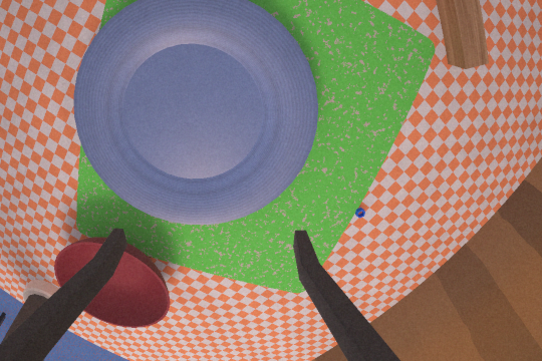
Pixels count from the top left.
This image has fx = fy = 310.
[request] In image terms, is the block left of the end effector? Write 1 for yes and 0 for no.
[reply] 0
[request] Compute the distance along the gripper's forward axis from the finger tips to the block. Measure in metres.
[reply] 0.140 metres
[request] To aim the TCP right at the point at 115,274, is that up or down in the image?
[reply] down
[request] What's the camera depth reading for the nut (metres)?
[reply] 0.320 metres
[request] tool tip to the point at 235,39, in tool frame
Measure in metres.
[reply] 0.007 metres to the right, 0.073 metres up, 0.159 metres forward
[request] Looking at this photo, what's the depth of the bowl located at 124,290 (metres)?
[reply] 0.375 metres
